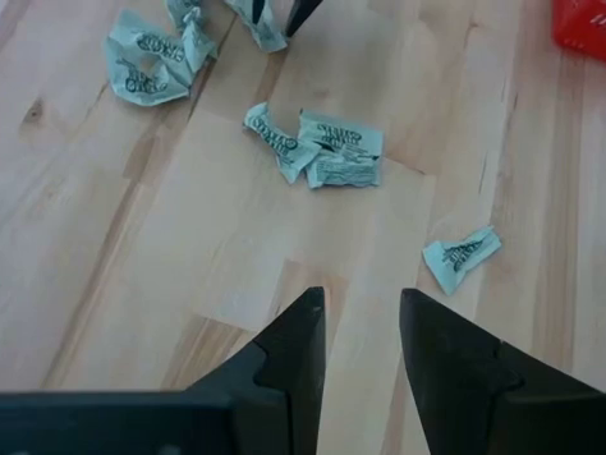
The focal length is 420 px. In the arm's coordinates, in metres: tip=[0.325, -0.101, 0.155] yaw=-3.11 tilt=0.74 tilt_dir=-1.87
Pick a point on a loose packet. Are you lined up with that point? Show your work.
Loose packet: pixel (462, 253)
Spot straight below the gripper: (273, 347)
Offset right in the picture ≈ 0.125 m
Offset up in the picture ≈ 0.063 m
Picture right, in the arm's axes = (cos(yaw), sin(yaw)) = (cos(-3.11), sin(-3.11)) = (-1.000, -0.032)
Picture up, in the arm's axes = (-sin(yaw), cos(yaw)) = (0.032, -1.000)
Move = offset right × picture right + offset up × picture up = 0.125 × (-1.000, -0.032) + 0.063 × (0.032, -1.000) = (-0.123, -0.067) m
New position = tip + move = (0.325, -0.101) + (-0.123, -0.067) = (0.202, -0.168) m
Length of the move = √((-0.123)² + (-0.067)²) = 0.140 m
Lined up (within 0.02 m)? 0.140 ≥ 0.02, so no
